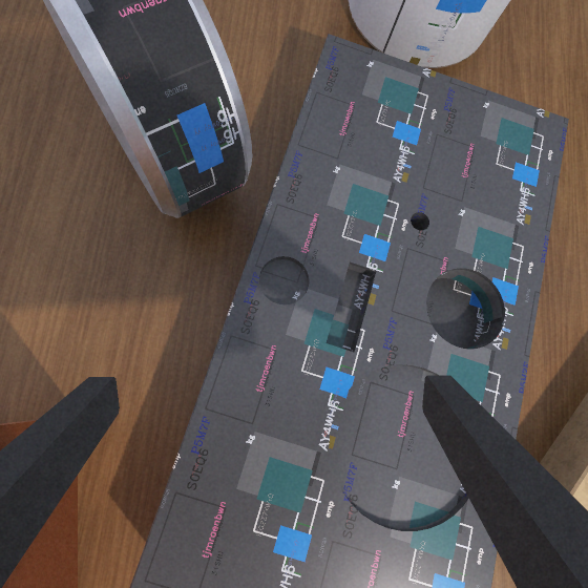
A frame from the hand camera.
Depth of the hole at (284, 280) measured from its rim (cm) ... 0.4
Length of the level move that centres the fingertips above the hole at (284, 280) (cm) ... 3.9
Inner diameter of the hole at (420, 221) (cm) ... 0.7
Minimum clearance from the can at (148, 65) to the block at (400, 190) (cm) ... 1.0
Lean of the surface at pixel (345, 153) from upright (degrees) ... 90
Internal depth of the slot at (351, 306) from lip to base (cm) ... 0.7
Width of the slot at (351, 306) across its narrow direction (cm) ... 1.0
